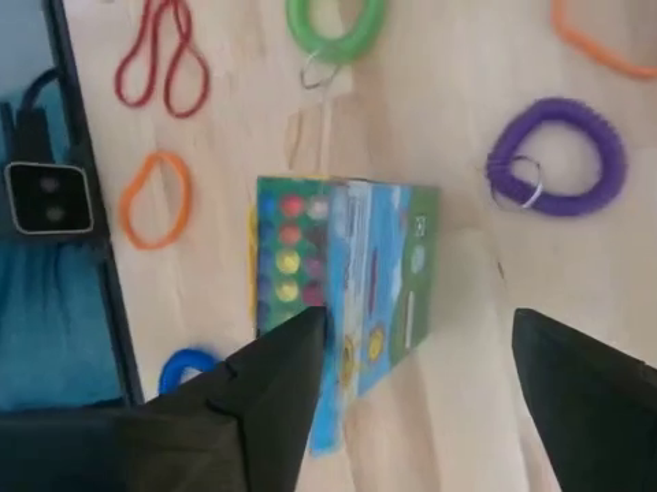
**Question:** For the fingers to point straight at the purple coil at (557, 110), how much horizontal and vertical travel is needed in centimeters? Roughly is fine. Tell me briefly.
**Answer:** Go 6 centimetres to the right and 5 centimetres up.

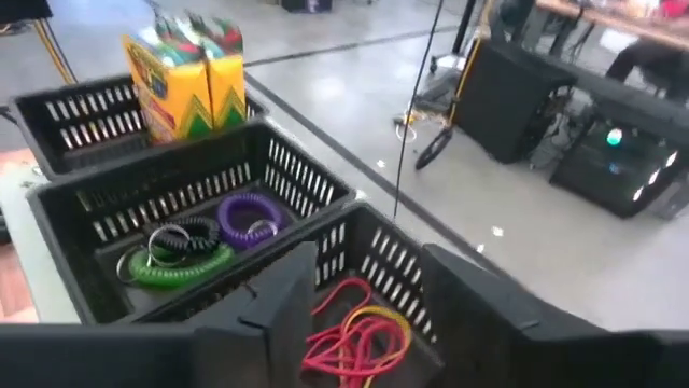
**Question:** For the fingers to point straight at the yellow crayon box at (192, 101), how much horizontal and vertical travel is needed in centimeters? Roughly is fine. Tell me briefly.
**Answer:** Go 12 centimetres to the left and 3 centimetres up.

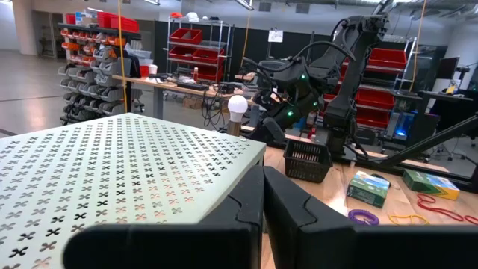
**Question:** For the fingers to point straight at the purple coil at (367, 214), how much horizontal and vertical travel is needed in centimeters? Roughly is fine. Tell me briefly.
**Answer:** Go 23 centimetres to the right and 24 centimetres down.

